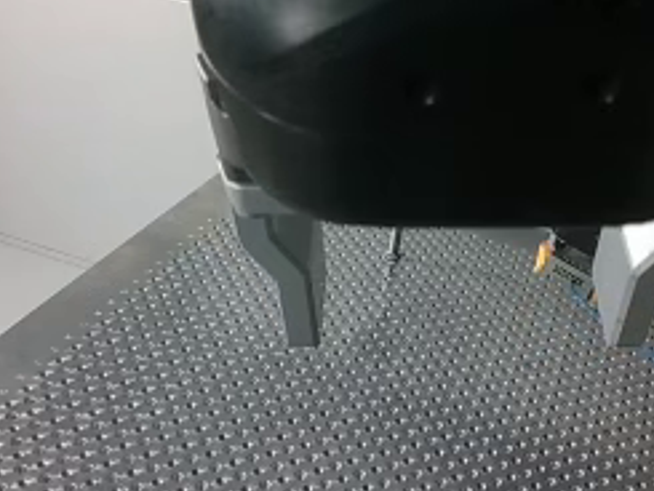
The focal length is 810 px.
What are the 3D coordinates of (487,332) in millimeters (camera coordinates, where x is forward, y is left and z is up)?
(786, -158, -85)

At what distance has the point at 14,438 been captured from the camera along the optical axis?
2.022 ft

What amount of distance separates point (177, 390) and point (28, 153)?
137.0 centimetres

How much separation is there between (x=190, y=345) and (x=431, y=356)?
0.218 m

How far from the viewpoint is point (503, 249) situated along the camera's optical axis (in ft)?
3.055

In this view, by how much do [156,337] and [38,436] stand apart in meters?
0.142

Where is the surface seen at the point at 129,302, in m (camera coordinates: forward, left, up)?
(0.775, 0.183, -0.054)

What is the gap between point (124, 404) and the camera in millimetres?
658

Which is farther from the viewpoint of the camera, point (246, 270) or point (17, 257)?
point (17, 257)

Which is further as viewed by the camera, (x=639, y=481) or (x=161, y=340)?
(x=161, y=340)

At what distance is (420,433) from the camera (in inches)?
25.87

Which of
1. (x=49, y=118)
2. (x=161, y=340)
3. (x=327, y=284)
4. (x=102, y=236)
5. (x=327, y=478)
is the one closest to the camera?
(x=327, y=478)

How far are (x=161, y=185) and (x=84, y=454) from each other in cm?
122.4

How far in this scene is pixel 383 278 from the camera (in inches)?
33.49

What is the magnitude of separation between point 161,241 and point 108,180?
3.354ft

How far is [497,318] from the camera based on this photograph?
809 mm

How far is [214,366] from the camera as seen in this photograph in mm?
705

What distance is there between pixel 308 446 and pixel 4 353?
268mm

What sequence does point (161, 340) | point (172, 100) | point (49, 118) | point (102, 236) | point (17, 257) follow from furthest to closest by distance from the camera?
point (17, 257) → point (102, 236) → point (49, 118) → point (172, 100) → point (161, 340)

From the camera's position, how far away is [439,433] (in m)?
0.659

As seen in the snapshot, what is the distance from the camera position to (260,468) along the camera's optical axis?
0.611 meters

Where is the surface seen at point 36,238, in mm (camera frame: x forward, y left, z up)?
(2027, 692, 14)

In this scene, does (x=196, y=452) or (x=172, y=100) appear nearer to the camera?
(x=196, y=452)
